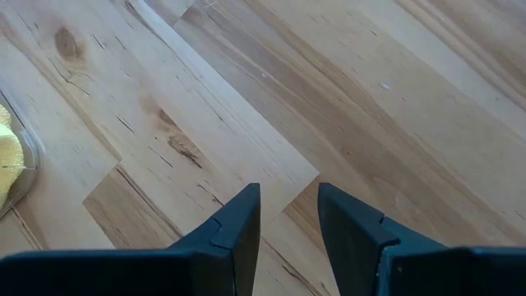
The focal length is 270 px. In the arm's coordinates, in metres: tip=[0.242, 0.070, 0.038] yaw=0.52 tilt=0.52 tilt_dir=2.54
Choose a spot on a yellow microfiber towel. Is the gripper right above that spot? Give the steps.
Yellow microfiber towel: at (11, 152)
Spot straight below the gripper: (306, 188)
Error right in the picture ≈ -0.195 m
Error up in the picture ≈ 0.022 m
Picture right, in the arm's axes = (cos(yaw), sin(yaw)) = (cos(0.52), sin(0.52)) = (0.868, 0.497)
Picture up, in the arm's axes = (-sin(yaw), cos(yaw)) = (-0.497, 0.868)
Move = error right × picture right + error up × picture up = -0.195 × (0.868, 0.497) + 0.022 × (-0.497, 0.868) = (-0.180, -0.078) m
Target = tip + move = (0.242, 0.070) + (-0.180, -0.078) = (0.062, -0.008) m
Length of the move = √((-0.180)² + (-0.078)²) = 0.196 m
Lined up (within 0.02 m)? 0.196 ≥ 0.02, so no
